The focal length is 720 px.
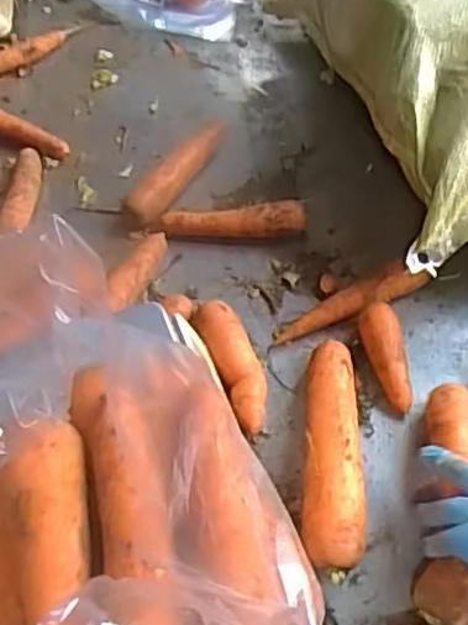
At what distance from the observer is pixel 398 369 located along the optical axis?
62.5 cm

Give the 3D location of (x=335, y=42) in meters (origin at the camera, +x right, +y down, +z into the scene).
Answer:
(0.101, -0.263, 0.718)

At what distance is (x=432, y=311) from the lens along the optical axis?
26.71 inches

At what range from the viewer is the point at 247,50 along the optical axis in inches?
34.00

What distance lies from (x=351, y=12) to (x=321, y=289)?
0.261m

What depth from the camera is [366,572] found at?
563 millimetres

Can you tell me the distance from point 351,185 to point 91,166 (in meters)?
0.274

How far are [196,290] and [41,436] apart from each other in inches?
12.00

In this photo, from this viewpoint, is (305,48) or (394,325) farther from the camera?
(305,48)

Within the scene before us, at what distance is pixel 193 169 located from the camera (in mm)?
748

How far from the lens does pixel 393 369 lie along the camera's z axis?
2.056 ft

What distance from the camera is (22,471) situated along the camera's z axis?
1.365ft

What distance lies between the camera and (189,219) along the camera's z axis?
28.36 inches

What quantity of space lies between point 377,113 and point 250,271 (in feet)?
0.615

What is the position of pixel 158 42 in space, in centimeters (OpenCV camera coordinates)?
(-8.7, -31.4, 86.8)

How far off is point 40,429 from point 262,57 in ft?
1.926

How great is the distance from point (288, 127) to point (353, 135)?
0.073 meters

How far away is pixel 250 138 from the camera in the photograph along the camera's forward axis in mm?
799

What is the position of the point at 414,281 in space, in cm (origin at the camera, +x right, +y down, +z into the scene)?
(16.8, -2.8, 66.3)
